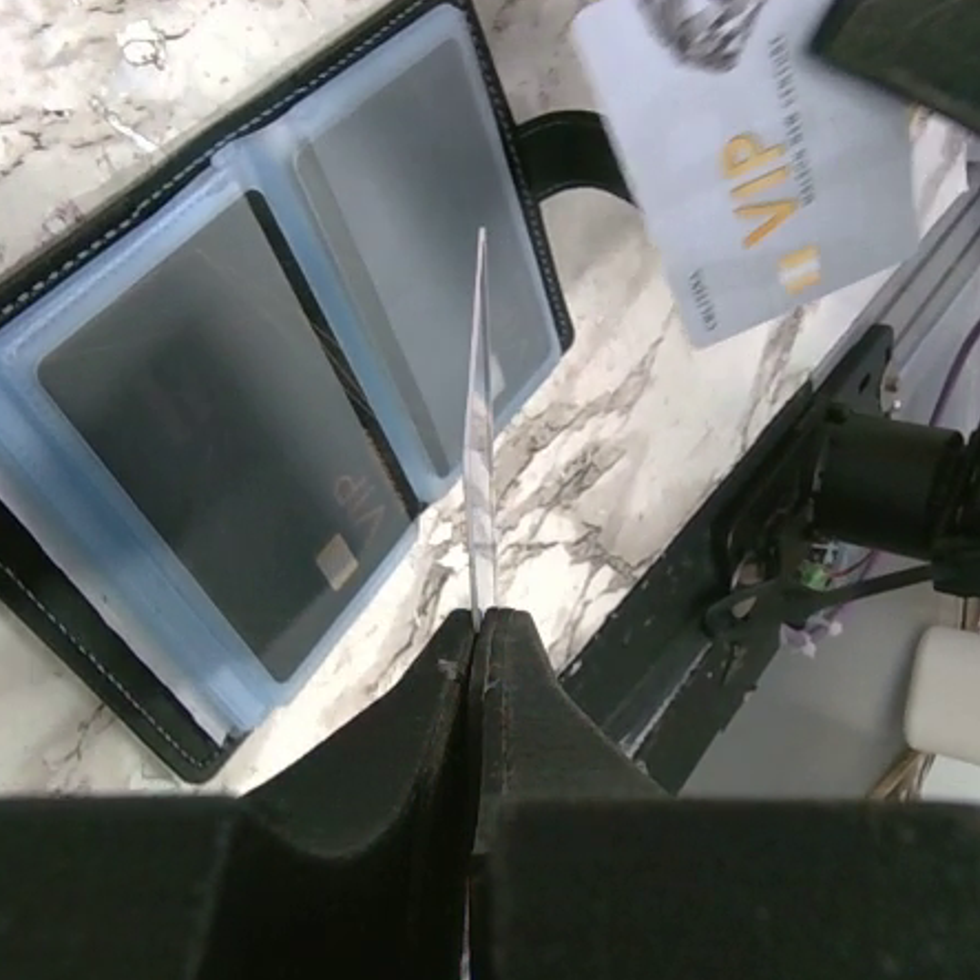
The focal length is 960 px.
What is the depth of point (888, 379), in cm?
51.8
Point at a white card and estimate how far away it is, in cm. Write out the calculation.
Pixel: (764, 144)
Endpoints: (627, 176), (870, 86)
Size in the image = √((870 - 627)² + (176 - 86)²) = 259 px
Real size ≈ 4.7 cm
Depth = focal length · real size / size in the image = 960 · 4.7 / 259 = 17.4 cm
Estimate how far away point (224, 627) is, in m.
0.19
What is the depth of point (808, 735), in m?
0.58
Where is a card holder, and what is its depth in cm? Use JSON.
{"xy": [27, 425], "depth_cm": 14.8}
